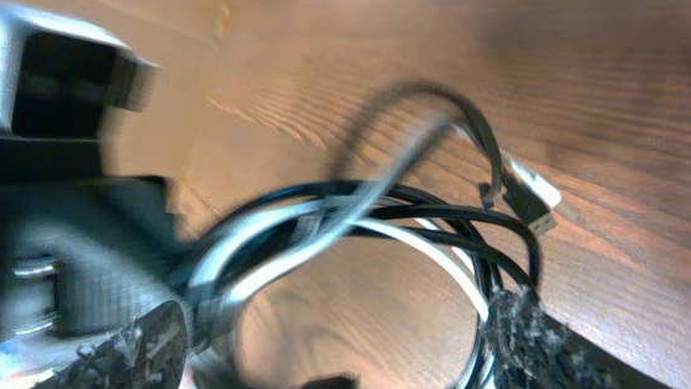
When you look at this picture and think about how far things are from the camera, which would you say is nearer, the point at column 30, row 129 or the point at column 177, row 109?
point at column 30, row 129

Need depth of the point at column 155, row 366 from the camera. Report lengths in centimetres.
8

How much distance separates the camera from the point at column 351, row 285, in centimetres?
44

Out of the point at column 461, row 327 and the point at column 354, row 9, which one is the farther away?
point at column 354, row 9

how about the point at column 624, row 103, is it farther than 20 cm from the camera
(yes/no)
yes

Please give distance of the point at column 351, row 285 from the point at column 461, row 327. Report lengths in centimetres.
14

